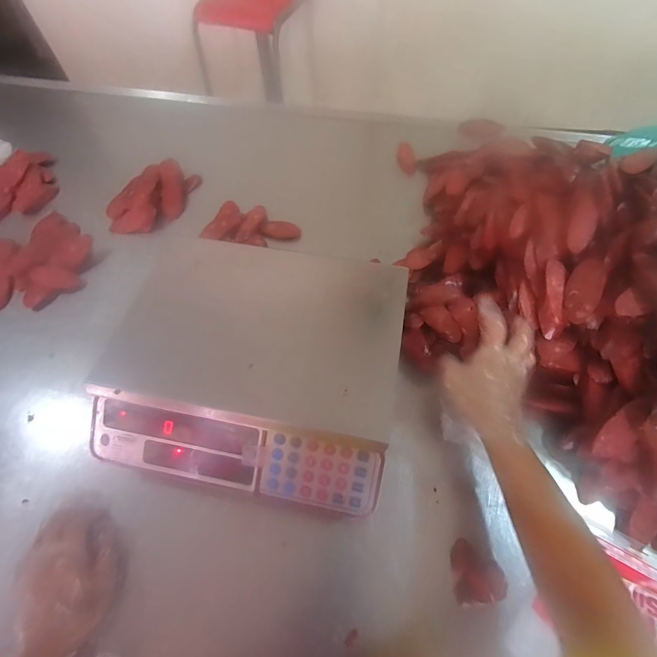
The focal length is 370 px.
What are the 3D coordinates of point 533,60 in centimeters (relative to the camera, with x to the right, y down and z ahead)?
(105.8, -138.5, 189.7)

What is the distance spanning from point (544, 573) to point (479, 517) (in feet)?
0.378

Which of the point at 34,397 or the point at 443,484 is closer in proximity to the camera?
the point at 443,484

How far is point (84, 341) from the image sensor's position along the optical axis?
0.599m

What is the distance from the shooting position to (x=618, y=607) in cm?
29.3

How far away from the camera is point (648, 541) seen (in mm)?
438

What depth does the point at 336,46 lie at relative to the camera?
1858 millimetres

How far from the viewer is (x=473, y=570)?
0.424m

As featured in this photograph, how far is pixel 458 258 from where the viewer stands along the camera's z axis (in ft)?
1.924

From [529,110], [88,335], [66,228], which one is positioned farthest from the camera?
[529,110]

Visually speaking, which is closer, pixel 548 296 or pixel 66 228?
pixel 548 296

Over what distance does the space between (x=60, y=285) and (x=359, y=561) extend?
0.656m

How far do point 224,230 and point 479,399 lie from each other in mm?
517

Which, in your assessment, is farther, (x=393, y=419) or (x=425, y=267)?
(x=425, y=267)

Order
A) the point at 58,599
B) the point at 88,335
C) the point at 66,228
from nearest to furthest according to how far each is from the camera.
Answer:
the point at 58,599
the point at 88,335
the point at 66,228

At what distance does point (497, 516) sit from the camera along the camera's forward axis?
0.451 meters

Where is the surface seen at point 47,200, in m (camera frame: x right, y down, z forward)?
(-0.603, -0.274, 0.786)

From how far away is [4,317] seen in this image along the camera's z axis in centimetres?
62.4

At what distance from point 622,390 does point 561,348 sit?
0.080m

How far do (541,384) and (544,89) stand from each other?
2179 mm

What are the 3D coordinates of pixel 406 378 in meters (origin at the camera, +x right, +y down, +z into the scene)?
(0.110, 0.070, 0.518)

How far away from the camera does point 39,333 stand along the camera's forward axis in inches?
23.66

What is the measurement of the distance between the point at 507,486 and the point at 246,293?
42.0 centimetres
